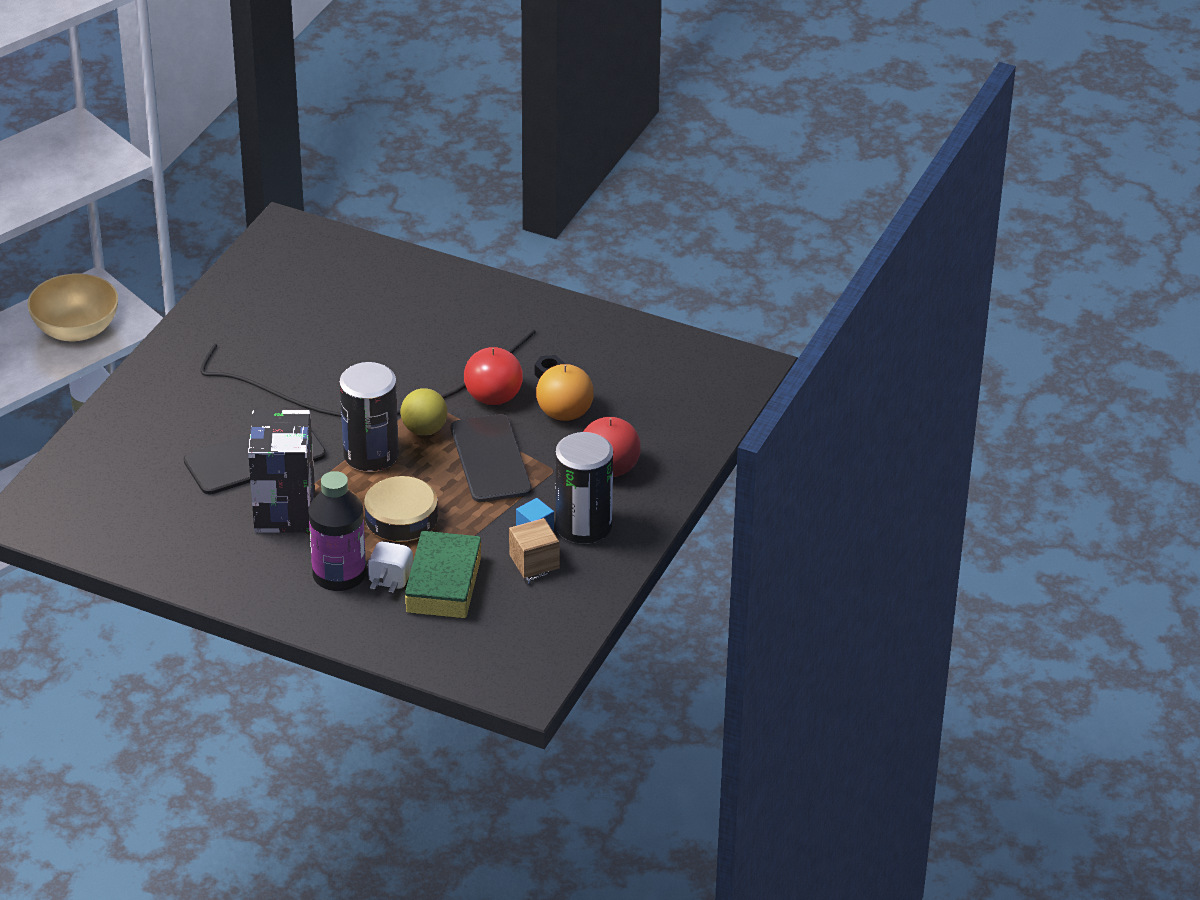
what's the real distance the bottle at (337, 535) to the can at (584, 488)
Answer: About 0.29 metres
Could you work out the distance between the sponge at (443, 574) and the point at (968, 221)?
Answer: About 0.72 metres
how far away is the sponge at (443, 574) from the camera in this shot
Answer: About 3.70 metres
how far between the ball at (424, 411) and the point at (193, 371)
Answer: About 0.32 metres
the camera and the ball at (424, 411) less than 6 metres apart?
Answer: Yep
